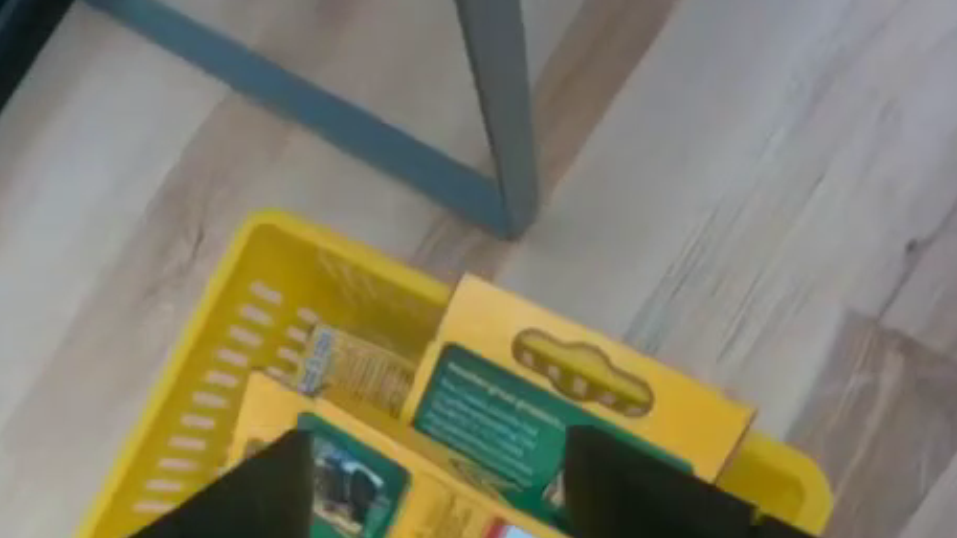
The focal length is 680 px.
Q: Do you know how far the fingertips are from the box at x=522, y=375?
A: 2.1 inches
